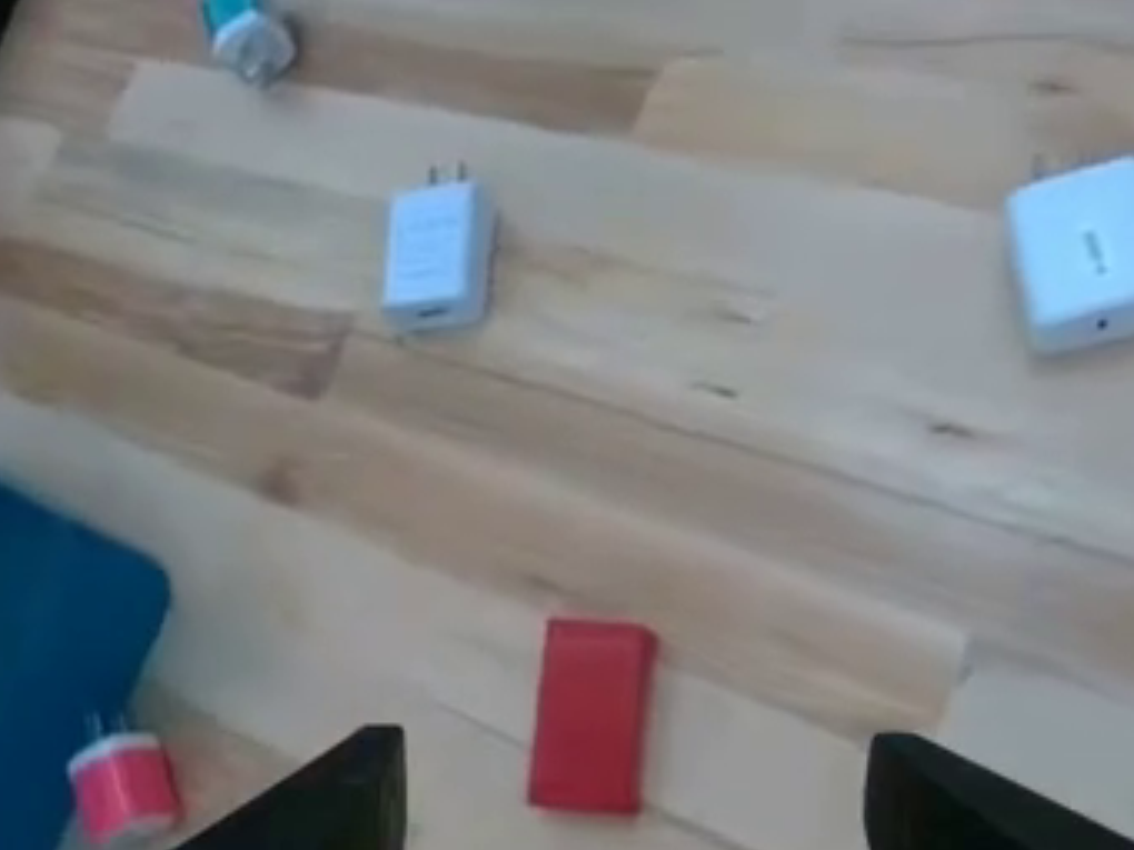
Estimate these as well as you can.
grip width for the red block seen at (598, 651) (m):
0.035
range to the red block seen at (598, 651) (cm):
35.6
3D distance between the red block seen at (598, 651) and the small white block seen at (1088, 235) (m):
0.192
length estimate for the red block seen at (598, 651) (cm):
6.2
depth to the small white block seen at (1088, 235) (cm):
31.1
